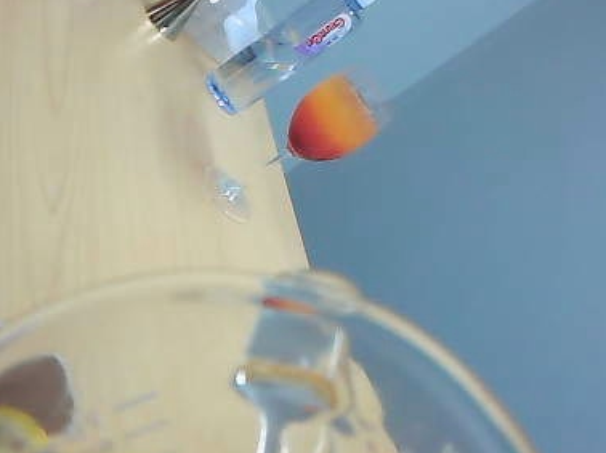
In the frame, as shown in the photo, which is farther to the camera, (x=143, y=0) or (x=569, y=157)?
(x=569, y=157)

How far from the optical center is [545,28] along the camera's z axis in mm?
2324

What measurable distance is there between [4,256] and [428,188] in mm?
1906

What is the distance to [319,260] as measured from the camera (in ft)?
7.977

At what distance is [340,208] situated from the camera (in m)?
2.494

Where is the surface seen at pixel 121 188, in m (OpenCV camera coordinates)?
(-0.158, -0.033, 0.635)

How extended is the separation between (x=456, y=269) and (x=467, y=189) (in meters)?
0.271

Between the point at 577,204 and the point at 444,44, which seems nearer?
the point at 577,204

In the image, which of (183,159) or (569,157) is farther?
(569,157)

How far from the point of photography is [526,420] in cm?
171.8

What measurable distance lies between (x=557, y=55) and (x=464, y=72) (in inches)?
12.72

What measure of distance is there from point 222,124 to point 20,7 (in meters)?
0.300

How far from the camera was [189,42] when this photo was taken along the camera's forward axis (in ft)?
3.195

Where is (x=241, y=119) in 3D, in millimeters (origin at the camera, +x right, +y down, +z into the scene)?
(-83, -144, 973)

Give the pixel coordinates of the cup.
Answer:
(273, 434)

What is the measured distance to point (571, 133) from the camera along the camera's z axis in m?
2.051

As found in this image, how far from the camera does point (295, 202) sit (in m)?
2.659

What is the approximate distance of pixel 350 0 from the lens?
0.863 meters
